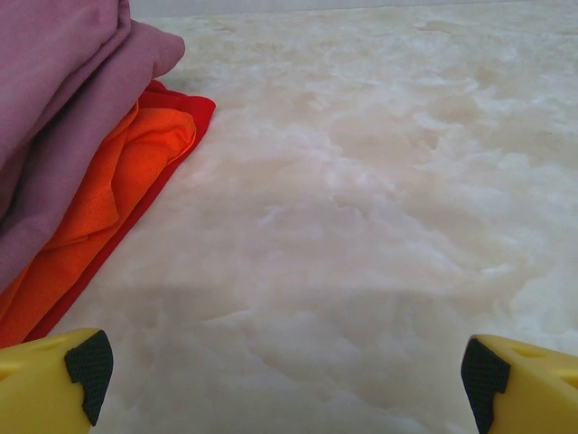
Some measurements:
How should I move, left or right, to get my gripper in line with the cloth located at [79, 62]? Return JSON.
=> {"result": "left"}
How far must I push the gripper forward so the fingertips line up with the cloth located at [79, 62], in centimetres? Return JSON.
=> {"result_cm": 10.9}
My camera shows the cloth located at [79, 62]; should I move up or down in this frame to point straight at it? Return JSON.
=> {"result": "up"}
